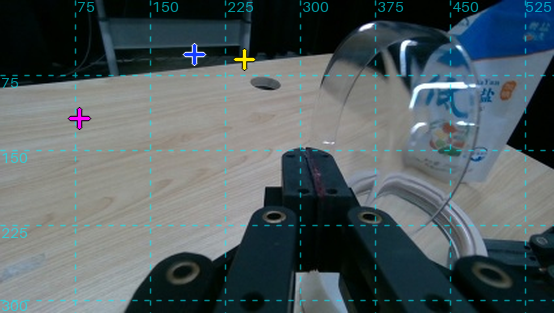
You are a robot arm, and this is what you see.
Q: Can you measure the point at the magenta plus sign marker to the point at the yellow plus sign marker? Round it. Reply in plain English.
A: Looks like 151 cm.
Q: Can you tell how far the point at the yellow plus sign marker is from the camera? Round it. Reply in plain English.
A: 173 cm from the camera.
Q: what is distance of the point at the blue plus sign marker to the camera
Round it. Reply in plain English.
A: 165 cm.
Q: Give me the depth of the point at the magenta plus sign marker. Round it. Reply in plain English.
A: It's roughly 32 cm from the lens.
